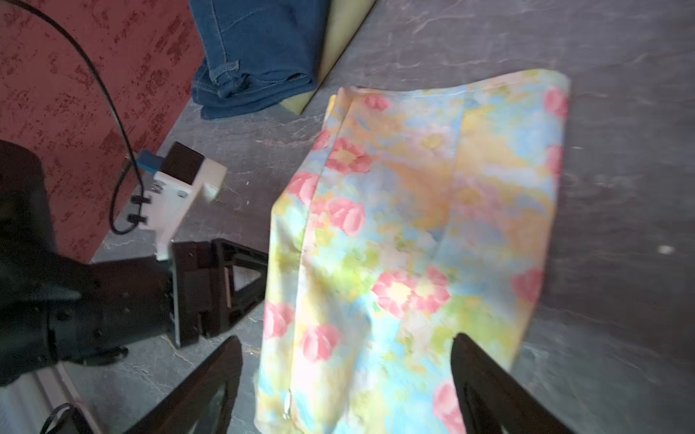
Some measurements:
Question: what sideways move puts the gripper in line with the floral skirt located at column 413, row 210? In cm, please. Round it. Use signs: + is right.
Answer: 6

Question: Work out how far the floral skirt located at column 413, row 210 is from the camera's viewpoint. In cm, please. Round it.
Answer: 21

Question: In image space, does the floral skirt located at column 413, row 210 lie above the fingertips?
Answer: yes

